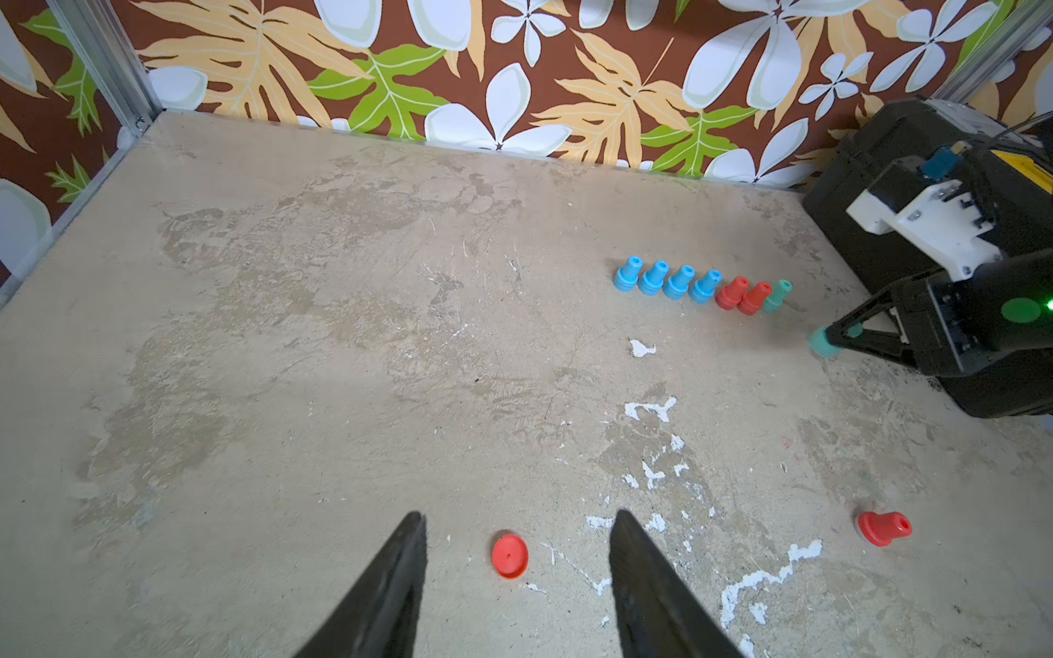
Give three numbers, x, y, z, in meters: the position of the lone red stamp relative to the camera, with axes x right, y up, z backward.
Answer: [0.316, -0.166, -0.322]
